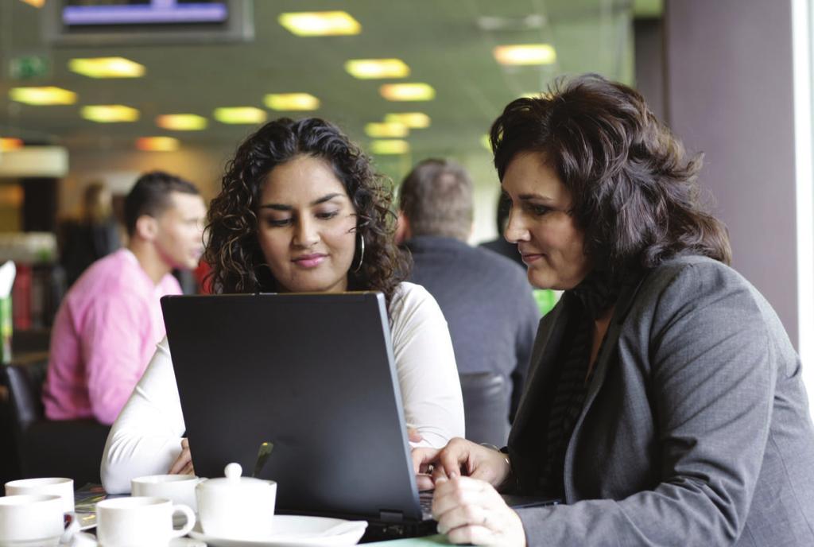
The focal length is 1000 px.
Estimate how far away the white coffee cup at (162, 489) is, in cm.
137.1
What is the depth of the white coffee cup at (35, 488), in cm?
136.9
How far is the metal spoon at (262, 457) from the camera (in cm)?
132.8
